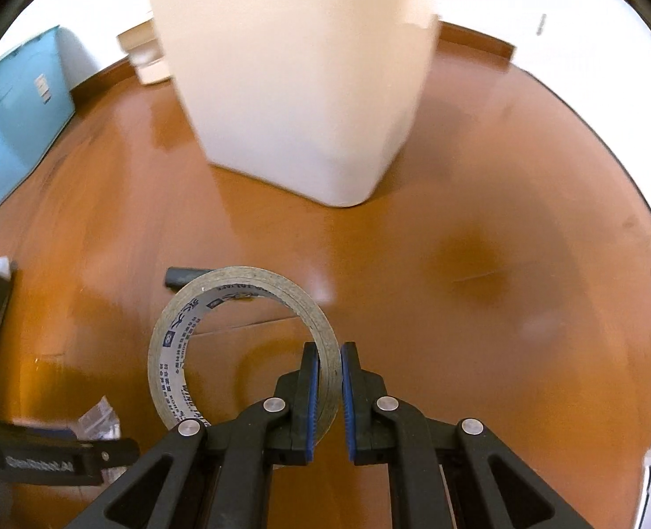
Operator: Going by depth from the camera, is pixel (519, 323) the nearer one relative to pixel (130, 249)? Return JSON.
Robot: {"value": true}
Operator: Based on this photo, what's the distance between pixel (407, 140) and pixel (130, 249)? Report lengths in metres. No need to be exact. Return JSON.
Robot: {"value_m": 0.34}
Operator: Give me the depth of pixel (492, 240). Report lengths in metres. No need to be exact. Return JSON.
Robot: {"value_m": 0.23}
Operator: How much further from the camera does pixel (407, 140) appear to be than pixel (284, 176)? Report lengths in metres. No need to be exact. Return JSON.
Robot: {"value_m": 0.08}
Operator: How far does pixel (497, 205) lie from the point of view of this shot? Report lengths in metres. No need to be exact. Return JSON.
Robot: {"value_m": 0.26}
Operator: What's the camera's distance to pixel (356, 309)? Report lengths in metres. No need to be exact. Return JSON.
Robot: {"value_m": 0.20}
